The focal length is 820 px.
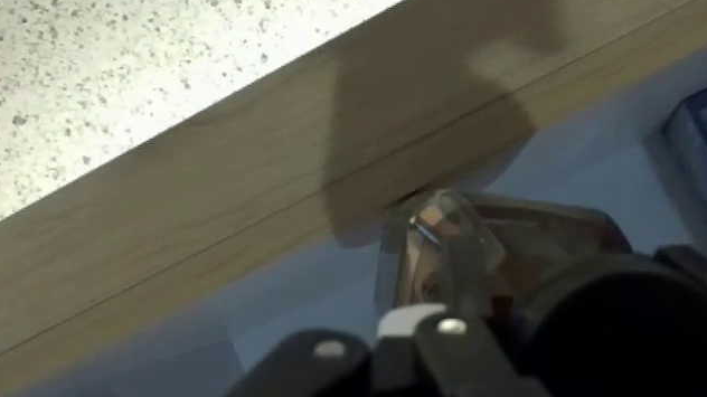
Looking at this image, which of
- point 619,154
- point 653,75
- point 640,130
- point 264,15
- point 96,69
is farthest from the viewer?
point 96,69

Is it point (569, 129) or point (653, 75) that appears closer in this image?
point (653, 75)

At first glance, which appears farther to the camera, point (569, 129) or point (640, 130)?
point (640, 130)

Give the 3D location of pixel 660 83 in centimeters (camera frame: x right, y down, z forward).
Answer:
(12.6, -4.7, 32.6)

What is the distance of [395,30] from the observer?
318 mm

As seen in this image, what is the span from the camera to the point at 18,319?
1.179 feet

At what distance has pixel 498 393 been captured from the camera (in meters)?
0.100

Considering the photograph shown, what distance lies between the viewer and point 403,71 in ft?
1.037

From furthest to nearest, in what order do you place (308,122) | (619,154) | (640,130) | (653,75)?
(619,154) → (640,130) → (308,122) → (653,75)

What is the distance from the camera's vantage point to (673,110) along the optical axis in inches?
17.26

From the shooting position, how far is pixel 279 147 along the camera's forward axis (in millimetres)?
329

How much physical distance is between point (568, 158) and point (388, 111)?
15.5 cm

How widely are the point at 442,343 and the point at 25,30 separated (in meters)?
0.678

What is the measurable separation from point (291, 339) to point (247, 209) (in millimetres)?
213

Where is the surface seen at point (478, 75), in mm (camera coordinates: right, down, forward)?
(48, -47, 308)

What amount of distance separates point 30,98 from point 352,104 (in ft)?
1.557

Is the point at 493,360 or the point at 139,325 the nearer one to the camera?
the point at 493,360

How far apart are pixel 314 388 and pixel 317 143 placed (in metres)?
0.221

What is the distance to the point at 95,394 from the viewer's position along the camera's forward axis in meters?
0.464

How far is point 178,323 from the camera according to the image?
380mm

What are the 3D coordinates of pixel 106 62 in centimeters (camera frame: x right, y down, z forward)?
(-19.9, -11.1, 69.2)

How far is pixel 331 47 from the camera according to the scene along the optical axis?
0.325 m

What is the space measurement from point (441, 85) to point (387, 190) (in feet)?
0.149
